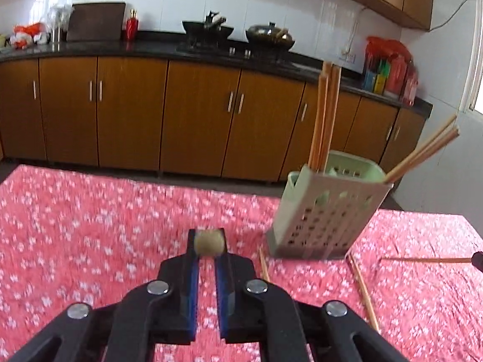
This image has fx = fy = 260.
Bucketing x into two bins where bin 0 is the right half, which does the part of the pale perforated utensil holder @ (327, 215) fall in, column 0 or column 1? Answer: column 0
Seen through the back of a slide of this image, which side holds the red floral cloth @ (39, 257), left or right? Answer: right
